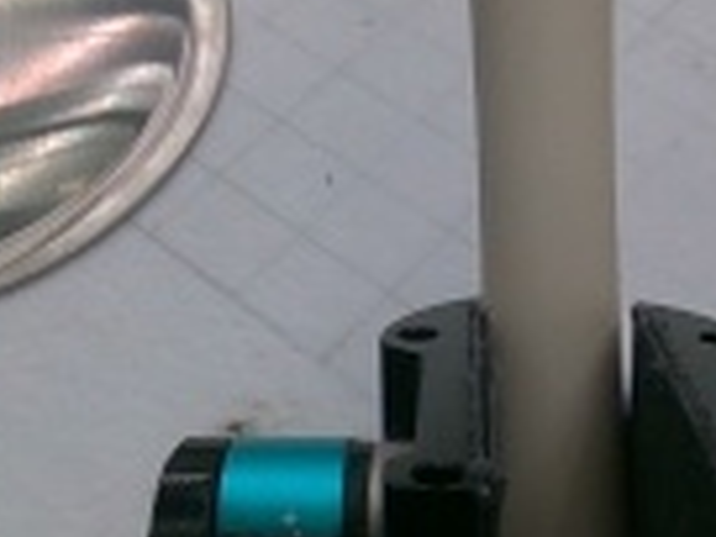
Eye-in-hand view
Input: What's the distance to the point at x=555, y=408 from the camera position (millimeters)? Leave out the unit.
Output: 101
Input: Which one is less deep in the scene, the point at x=150, y=402 or the point at x=255, y=107?
Output: point at x=150, y=402
Input: Say the depth of the point at x=176, y=497. (in millimeters) Leave out the unit.
Output: 83
